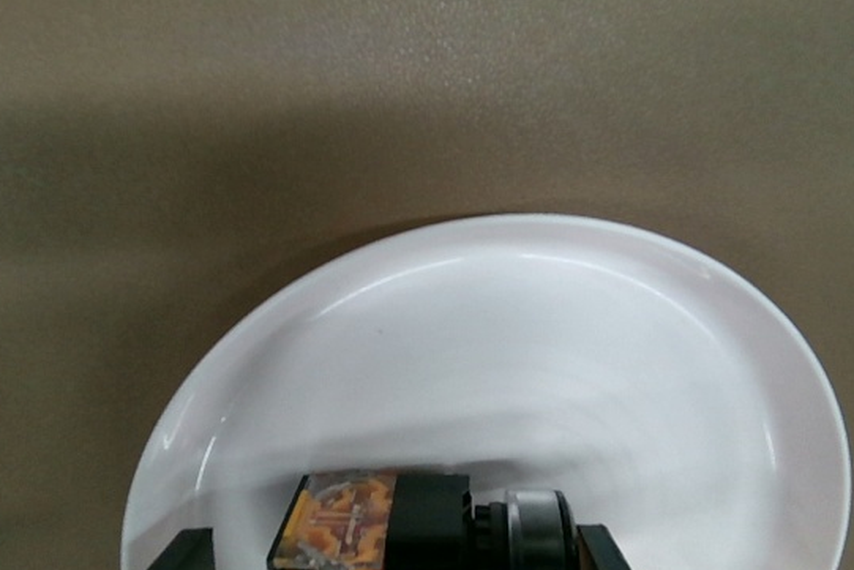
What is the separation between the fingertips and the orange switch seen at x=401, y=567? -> 3.5 centimetres
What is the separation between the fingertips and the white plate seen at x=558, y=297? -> 7.8 centimetres
